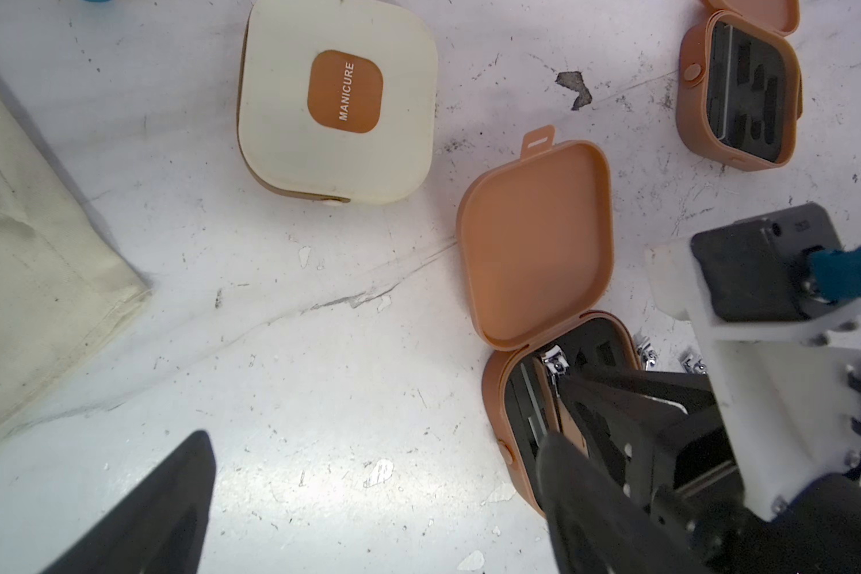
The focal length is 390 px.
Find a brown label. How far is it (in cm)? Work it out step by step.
Position in the image: (346, 77)
Endpoints: (341, 129), (349, 54)
Apparent span = sqrt((349 - 341)^2 + (129 - 54)^2) = 75 px
Real span: about 4.0 cm
Depth = focal length * real span / apparent span = 390 * 4.0 / 75 = 20.8 cm
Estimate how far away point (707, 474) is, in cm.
14.7
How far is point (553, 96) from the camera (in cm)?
28.2
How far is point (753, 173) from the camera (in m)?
0.334
